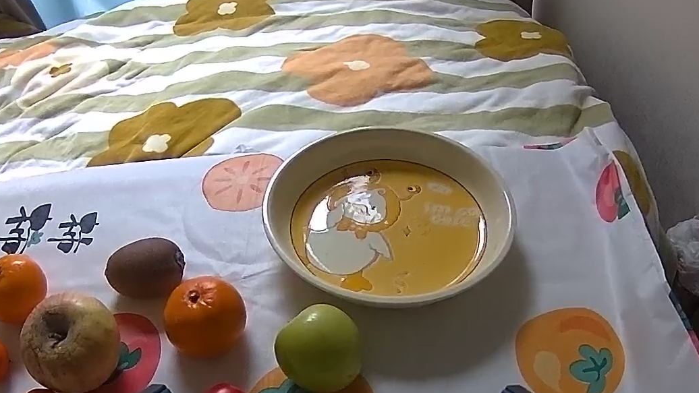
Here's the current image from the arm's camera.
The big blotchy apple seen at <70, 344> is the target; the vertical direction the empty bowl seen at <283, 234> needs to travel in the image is down.
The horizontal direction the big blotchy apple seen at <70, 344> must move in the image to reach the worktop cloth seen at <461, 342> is right.
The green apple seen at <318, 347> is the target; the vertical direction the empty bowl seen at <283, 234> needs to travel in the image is down.
